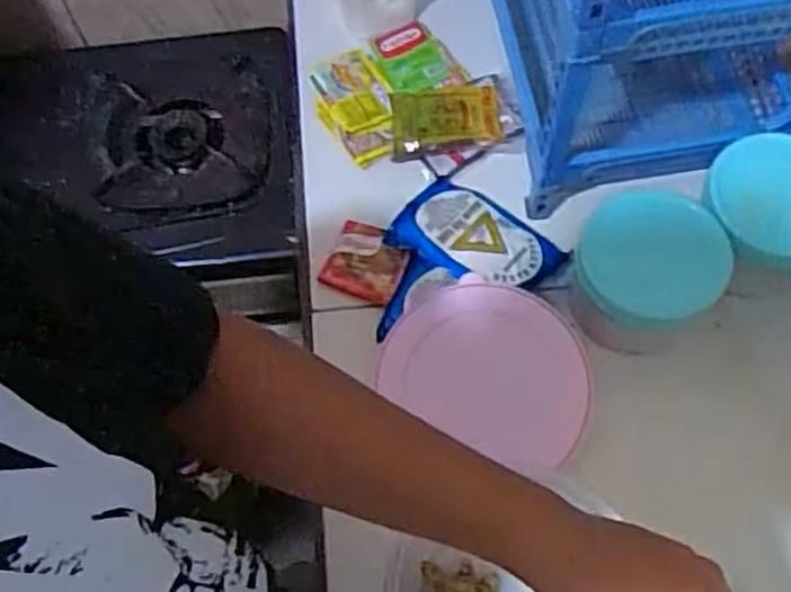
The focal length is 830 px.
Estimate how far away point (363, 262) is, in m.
0.818
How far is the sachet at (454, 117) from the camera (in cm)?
87.1
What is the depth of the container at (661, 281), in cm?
76.5
